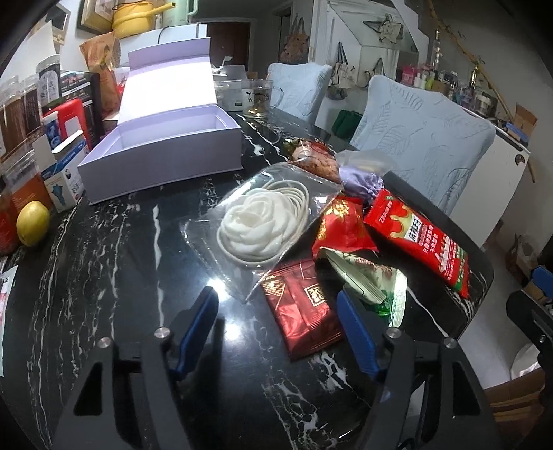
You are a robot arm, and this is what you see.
Measured from the camera, the dark red foil packet @ 304,311 is 0.12 m away.
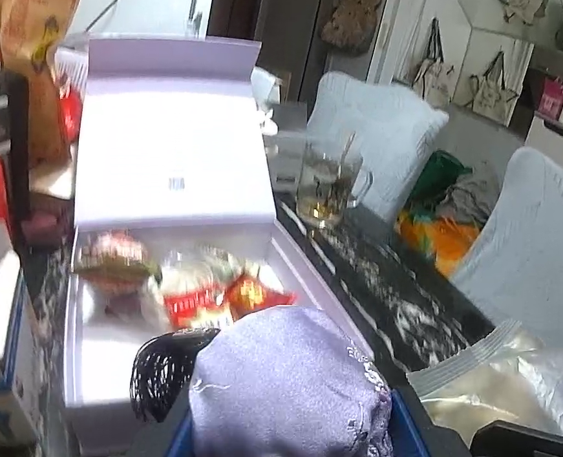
Measured from the camera, the open lilac box @ 89,374 is 0.28 m away.
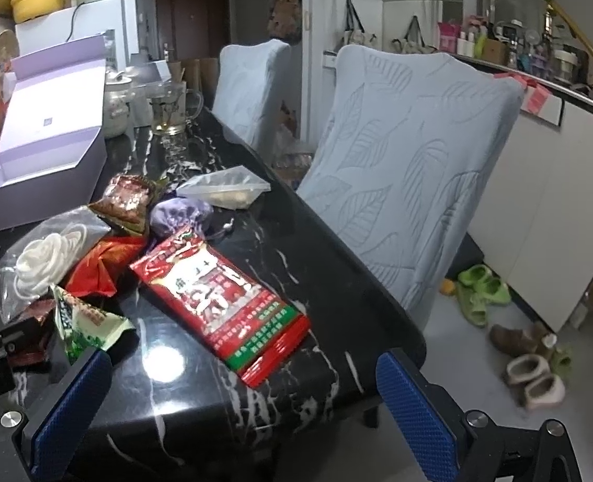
Measured from the camera, the red snack packet @ 219,300 is 0.20 m away.
